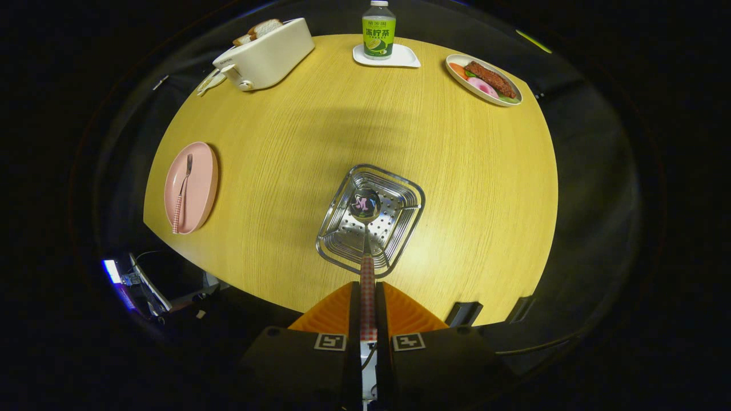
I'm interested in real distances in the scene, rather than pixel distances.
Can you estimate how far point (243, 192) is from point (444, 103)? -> Estimated: 40.5 centimetres.
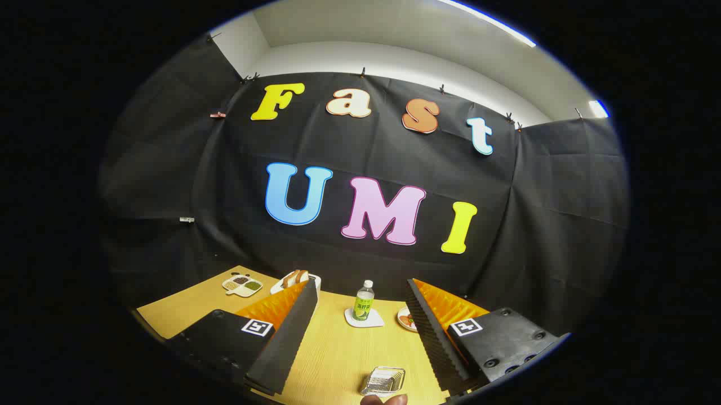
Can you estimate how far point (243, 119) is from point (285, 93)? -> Estimated: 32.7 centimetres.
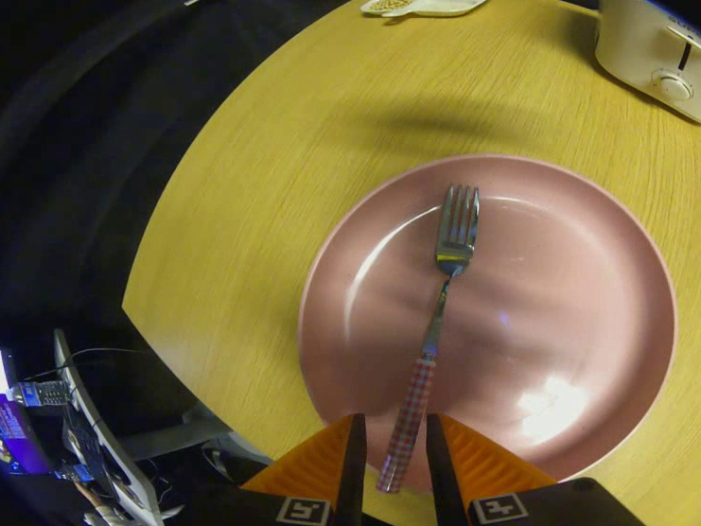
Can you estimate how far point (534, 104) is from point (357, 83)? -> Estimated: 16.4 centimetres.
